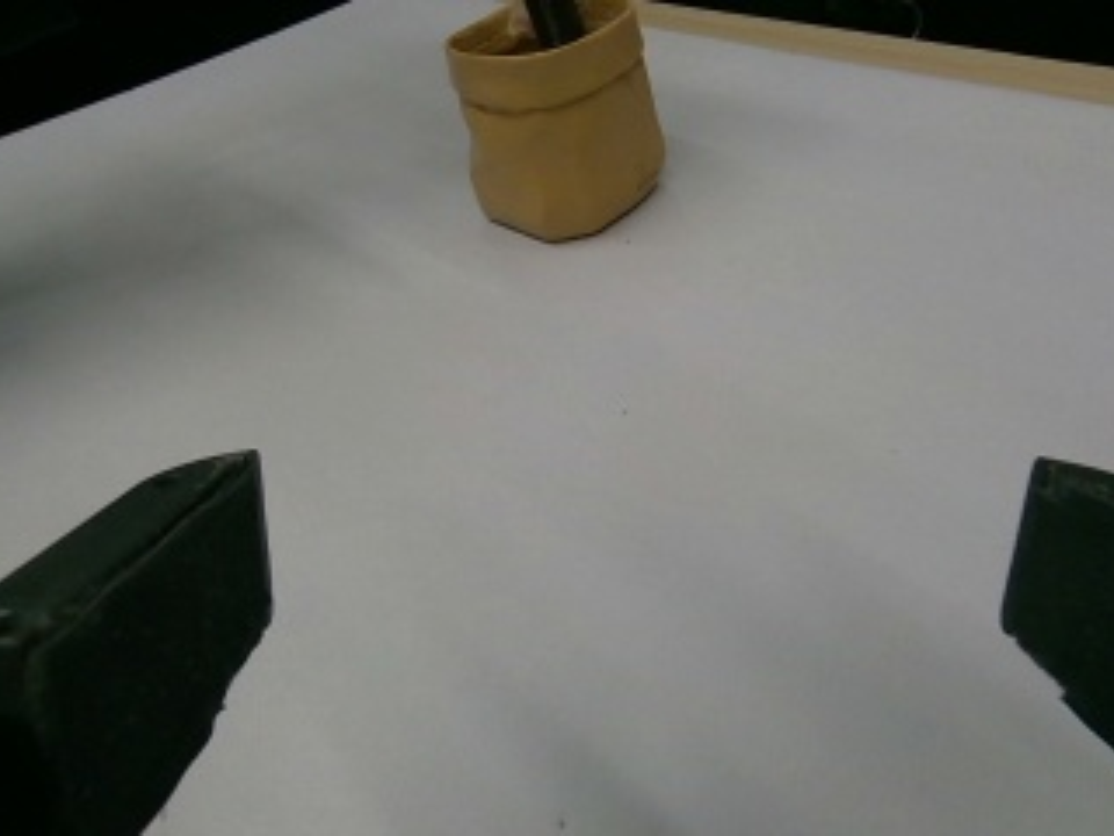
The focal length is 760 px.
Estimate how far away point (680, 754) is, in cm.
16.5
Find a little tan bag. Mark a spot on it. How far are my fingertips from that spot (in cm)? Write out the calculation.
Where the fingertips would meet: pixel (619, 461), depth ≈ 11.2 cm
Little tan bag: pixel (558, 102), depth ≈ 27.8 cm
Forward = object depth - fingertip depth = 27.8 - 11.2 = 16.6 cm
Right of the fingertips ≈ -0.9 cm
Down from the fingertips ≈ -12.2 cm
Total distance = sqrt(forward^2 + right^2 + down^2) = sqrt(16.6^2 + (-0.9)^2 + (-12.2)^2) = 20.6 cm
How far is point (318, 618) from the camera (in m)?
0.204
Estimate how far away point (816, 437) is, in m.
0.223
